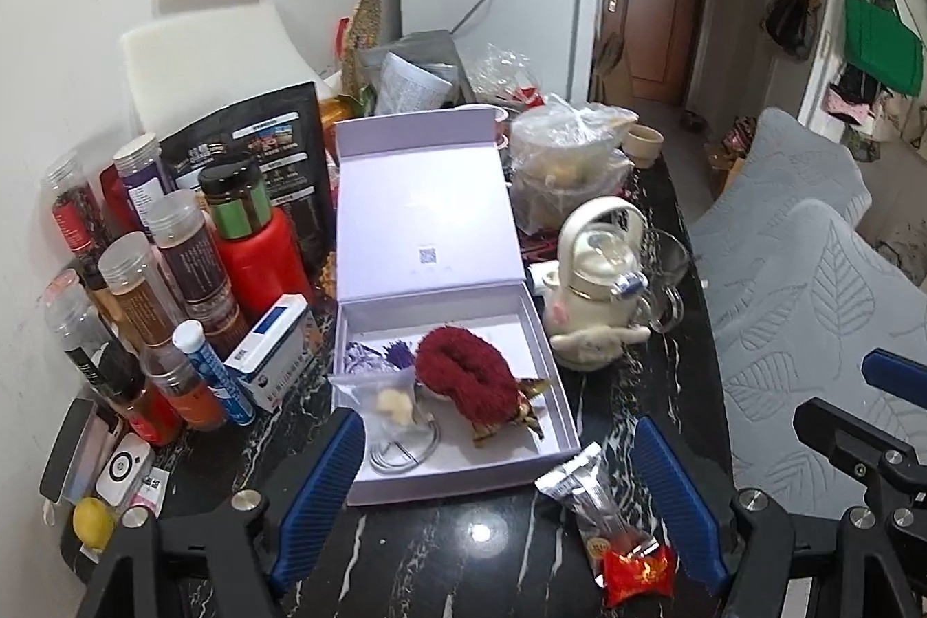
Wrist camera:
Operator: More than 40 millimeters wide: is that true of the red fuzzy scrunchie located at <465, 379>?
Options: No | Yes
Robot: Yes
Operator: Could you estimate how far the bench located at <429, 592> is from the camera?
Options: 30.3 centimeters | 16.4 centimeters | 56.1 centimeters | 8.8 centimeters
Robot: 30.3 centimeters
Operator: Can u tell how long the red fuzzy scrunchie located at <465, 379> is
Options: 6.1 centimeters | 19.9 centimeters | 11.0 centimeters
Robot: 11.0 centimeters
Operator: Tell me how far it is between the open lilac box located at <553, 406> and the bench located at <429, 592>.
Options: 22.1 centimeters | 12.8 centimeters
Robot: 22.1 centimeters
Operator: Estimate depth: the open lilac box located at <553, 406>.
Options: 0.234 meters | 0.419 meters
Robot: 0.419 meters
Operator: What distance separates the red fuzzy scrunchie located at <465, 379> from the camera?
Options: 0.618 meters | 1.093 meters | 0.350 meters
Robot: 0.350 meters
